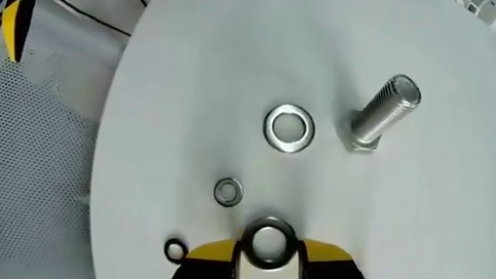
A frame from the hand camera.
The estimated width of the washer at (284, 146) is 1.4 inches.
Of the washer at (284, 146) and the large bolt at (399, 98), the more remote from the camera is the washer.
